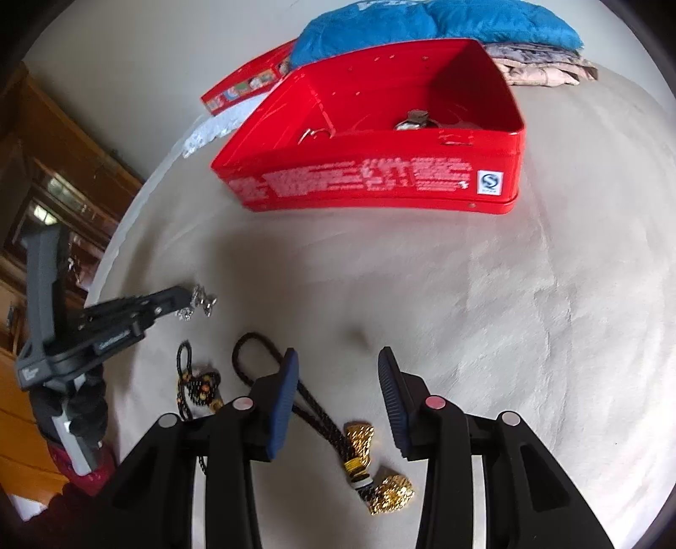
**Question:** Estimate the real-world distance between the surface at (x=243, y=101) and the surface at (x=263, y=483).
**Answer:** Close to 0.592 m.

**Question:** Which of the surface at (x=283, y=504) or the surface at (x=228, y=130) is the shorter distance from the camera?
**Answer:** The surface at (x=283, y=504), I think.

**Question:** Need to know if the surface at (x=243, y=101) is further from the camera than the surface at (x=533, y=273).
**Answer:** yes

**Question:** How much distance separates the camera from the surface at (x=161, y=352)?
**Answer:** 0.224 m or so.

**Question:** Need depth of the surface at (x=263, y=483) from the camera.
**Answer:** The surface at (x=263, y=483) sits about 0.133 m away.

**Question:** I want to know how far the surface at (x=172, y=270) is from the camera.
**Answer:** Roughly 0.275 m.

**Question:** Distance of the surface at (x=161, y=352) relative to the surface at (x=533, y=273)?
**Answer:** They're about 0.332 m apart.

**Question:** Could you work out the distance between the surface at (x=283, y=504) and the surface at (x=228, y=130)?
**Answer:** 0.572 m or so.

